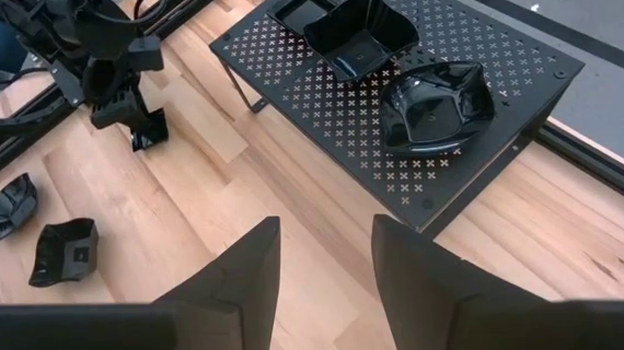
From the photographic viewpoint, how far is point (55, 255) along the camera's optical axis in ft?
1.535

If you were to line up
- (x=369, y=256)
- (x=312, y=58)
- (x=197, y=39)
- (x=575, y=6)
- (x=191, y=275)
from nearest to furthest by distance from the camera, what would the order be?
(x=312, y=58)
(x=369, y=256)
(x=191, y=275)
(x=197, y=39)
(x=575, y=6)

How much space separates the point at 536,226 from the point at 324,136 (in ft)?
0.855

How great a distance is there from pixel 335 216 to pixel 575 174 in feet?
0.912

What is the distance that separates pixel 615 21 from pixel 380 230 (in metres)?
1.893

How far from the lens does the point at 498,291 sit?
0.064 meters

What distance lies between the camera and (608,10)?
1.471 m

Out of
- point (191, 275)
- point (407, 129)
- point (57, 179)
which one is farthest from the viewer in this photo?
point (57, 179)

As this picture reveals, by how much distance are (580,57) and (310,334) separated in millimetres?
1586

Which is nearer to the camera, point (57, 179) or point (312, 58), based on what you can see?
point (312, 58)

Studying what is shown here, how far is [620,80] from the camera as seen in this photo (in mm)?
1343

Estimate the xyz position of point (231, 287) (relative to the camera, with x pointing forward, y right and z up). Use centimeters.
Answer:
(6.2, -1.4, -2.0)

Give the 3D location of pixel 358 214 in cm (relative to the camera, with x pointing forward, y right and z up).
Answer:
(44.3, 5.7, -4.9)

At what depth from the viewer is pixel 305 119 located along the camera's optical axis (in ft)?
1.161

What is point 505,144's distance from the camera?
30.8 centimetres

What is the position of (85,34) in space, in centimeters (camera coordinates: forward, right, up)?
(35.9, -23.9, 14.9)

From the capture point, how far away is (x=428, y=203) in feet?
0.973

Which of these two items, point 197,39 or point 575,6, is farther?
point 575,6

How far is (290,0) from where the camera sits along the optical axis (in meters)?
0.414

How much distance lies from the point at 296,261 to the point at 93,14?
0.352 meters

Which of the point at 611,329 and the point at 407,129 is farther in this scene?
the point at 407,129

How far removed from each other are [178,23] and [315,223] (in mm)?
476

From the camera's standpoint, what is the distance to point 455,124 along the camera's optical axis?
0.312 meters
